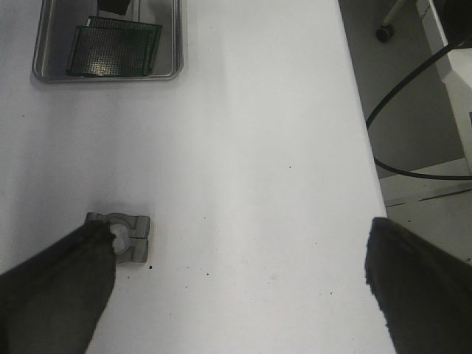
| the silver tray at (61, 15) from gripper fingertips | 39.8cm |
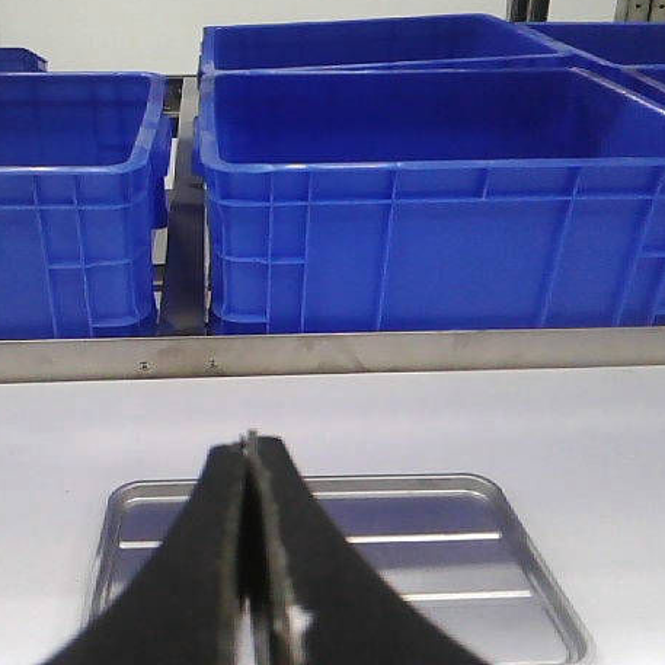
| the silver tray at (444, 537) from gripper fingertips | 32.4cm |
